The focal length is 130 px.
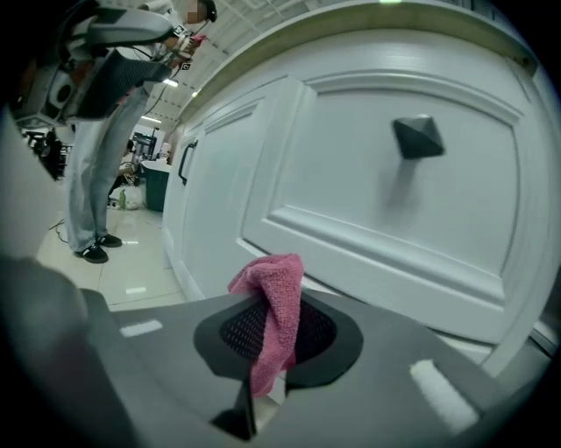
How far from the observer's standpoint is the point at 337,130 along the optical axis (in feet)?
0.305

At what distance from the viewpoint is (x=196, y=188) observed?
0.250 metres

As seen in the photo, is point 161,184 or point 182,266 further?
point 161,184

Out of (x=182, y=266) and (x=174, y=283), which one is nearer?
(x=182, y=266)

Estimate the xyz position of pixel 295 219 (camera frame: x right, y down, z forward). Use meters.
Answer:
(0.012, -0.001, 0.111)

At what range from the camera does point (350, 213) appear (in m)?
0.090

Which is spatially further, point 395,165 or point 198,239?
point 198,239

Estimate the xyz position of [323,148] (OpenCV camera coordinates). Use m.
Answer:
(0.035, -0.061, 0.100)

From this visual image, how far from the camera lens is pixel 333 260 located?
90mm

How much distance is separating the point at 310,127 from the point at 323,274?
0.418 ft

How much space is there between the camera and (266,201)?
13.0 cm

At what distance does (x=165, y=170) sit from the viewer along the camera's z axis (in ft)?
3.901

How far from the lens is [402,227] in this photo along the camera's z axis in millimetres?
69

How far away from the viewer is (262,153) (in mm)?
136

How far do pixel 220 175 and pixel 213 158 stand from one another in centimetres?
5.5

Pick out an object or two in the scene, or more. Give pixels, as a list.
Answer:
- pink terry cloth [273, 306]

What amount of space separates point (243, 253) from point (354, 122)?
16.7 cm

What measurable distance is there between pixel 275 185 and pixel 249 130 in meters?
0.098
